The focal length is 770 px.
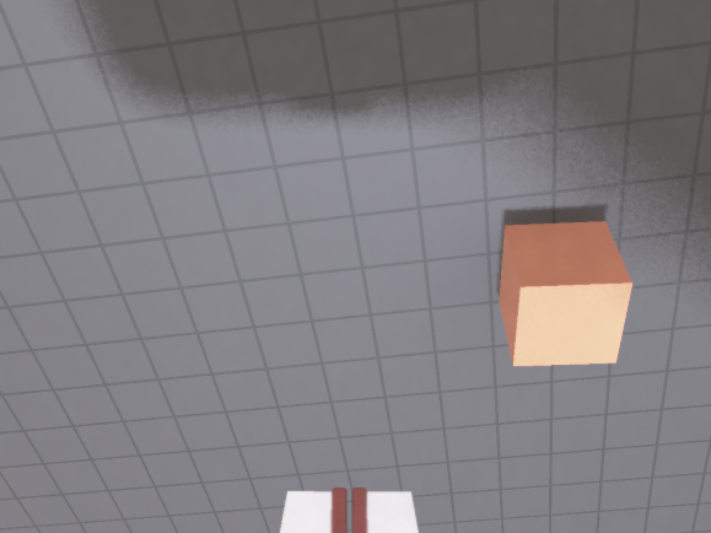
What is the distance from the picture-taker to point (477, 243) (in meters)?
0.20

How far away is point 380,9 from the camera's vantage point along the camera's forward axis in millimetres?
168

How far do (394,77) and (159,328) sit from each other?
0.10m

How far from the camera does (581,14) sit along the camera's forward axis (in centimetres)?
16.8

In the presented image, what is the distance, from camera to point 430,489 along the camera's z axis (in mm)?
268

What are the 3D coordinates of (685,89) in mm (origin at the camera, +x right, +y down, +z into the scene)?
(76, -41, 178)

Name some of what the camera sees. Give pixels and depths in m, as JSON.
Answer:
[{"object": "cube", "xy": [563, 294], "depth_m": 0.182}]

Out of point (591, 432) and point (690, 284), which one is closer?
point (690, 284)

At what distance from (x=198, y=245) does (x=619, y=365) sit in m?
0.13

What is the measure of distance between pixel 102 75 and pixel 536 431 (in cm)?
16.8

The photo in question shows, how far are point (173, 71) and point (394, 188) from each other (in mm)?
60

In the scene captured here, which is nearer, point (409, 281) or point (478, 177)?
point (478, 177)

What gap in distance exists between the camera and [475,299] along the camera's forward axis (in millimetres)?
216

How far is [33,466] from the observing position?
263mm

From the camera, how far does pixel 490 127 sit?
7.26 inches

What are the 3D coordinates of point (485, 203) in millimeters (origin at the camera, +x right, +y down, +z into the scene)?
(33, -16, 197)

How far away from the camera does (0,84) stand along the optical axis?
0.18 metres
